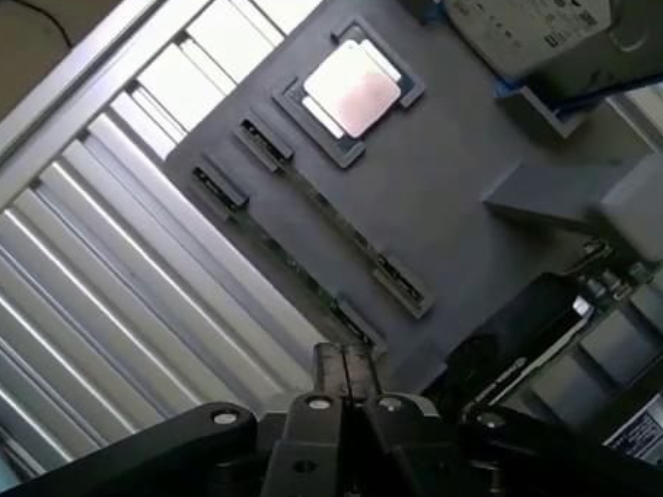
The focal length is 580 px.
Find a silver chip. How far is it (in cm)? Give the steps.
Position in the image: (351, 89)
Edges: (325, 60), (380, 116)
Span in the image = √((380 − 325)² + (116 − 60)²) = 78 px
Physical span ≈ 4.2 cm
Distance = focal length × physical span / span in the image = 580 × 4.2 / 78 = 31.2 cm
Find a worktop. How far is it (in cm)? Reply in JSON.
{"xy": [212, 28], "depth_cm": 32.9}
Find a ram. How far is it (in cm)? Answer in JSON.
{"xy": [332, 217], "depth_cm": 32.1}
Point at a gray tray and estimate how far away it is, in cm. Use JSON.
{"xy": [456, 177], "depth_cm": 32.4}
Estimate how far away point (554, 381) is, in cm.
34.1
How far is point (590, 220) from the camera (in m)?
0.205
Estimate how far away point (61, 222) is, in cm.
33.6
